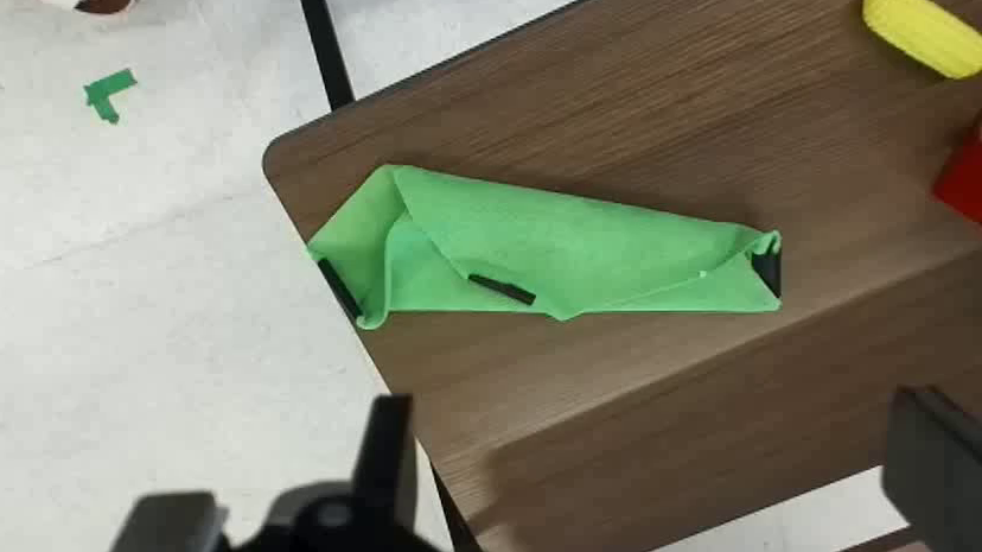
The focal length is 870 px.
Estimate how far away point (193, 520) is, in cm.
10.9
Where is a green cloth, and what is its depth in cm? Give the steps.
Position in the image: (431, 229)
Edge pixels: (308, 249), (755, 231)
Apparent span = √((755 - 308)² + (249 - 231)²) = 447 px
Real span ≈ 30.2 cm
Distance from the camera = focal length × real span / apparent span = 870 × 30.2 / 447 = 58.8 cm
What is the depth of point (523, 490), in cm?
69.7
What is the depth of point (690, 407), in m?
0.67
